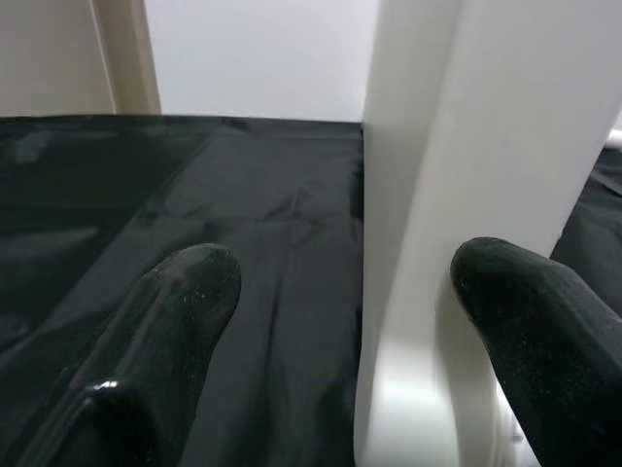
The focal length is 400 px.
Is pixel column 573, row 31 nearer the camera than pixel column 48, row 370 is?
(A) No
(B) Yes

B

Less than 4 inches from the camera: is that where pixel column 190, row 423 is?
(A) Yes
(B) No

A

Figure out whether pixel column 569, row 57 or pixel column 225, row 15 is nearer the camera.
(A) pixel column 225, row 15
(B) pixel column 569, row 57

B

